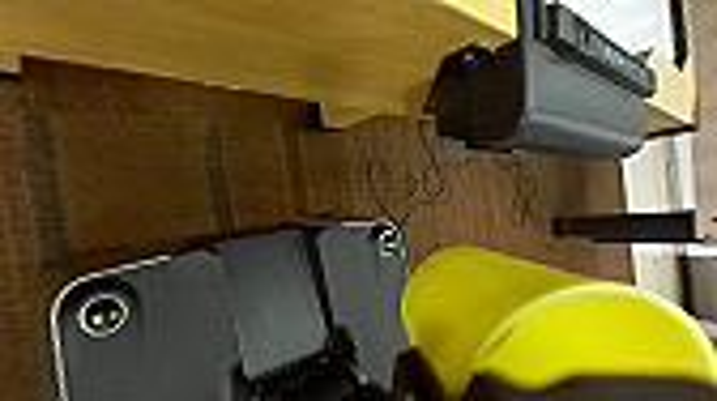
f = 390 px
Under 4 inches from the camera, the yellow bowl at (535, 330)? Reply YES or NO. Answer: NO.
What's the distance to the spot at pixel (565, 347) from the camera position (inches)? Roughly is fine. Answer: 7 inches.
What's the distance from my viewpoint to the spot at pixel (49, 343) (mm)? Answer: 497 millimetres.
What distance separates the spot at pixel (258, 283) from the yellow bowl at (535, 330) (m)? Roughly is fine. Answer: 0.59 metres.
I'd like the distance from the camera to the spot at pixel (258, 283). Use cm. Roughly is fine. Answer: 70 centimetres.
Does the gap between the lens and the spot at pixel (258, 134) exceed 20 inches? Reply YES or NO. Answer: YES.
